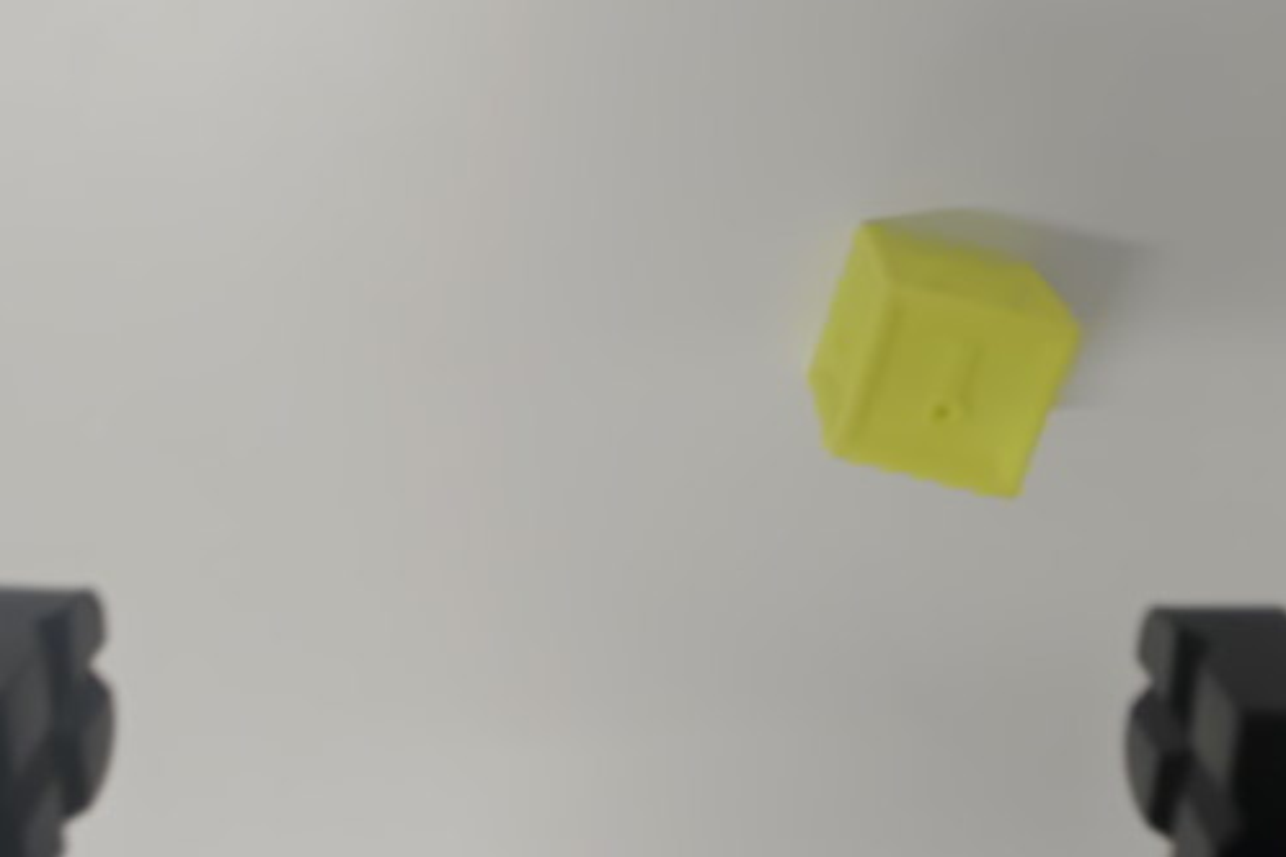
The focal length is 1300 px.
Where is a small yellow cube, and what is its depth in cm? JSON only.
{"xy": [943, 360], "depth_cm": 35.2}
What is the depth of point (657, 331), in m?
0.406
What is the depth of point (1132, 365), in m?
0.409
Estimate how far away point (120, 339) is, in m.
0.406
